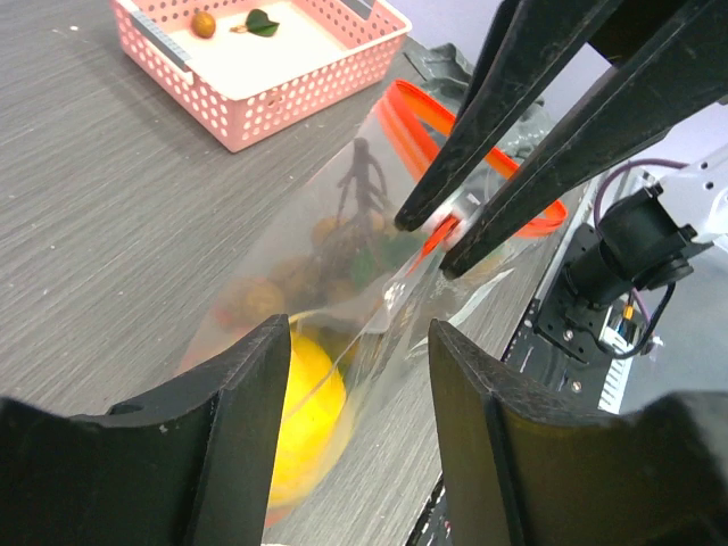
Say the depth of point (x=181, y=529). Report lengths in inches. 2.6 inches
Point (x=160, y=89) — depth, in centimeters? 49.2 centimeters
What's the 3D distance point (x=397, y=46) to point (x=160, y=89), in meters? 0.293 meters
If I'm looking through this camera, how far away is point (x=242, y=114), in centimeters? 42.9 centimeters
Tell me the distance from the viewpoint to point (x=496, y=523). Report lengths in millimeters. 75 millimeters
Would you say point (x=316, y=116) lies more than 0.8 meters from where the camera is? No
